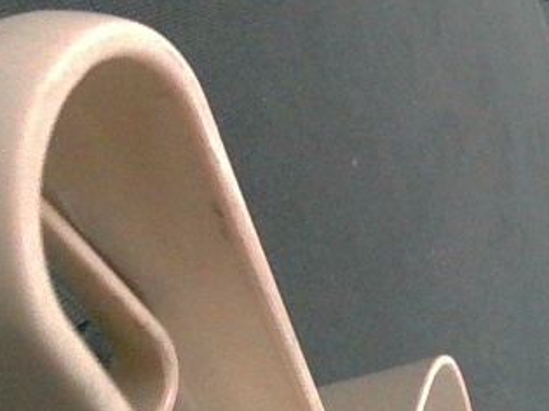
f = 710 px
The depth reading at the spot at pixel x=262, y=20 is 277 millimetres.
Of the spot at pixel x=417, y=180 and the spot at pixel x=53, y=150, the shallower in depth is the spot at pixel x=53, y=150.
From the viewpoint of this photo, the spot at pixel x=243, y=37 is 261 millimetres away.
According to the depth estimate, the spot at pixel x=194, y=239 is 72 millimetres from the camera.
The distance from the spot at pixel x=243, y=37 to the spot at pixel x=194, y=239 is 200 millimetres.
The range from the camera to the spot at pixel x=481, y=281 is 479 millimetres.
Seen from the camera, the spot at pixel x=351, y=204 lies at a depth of 314 millimetres.
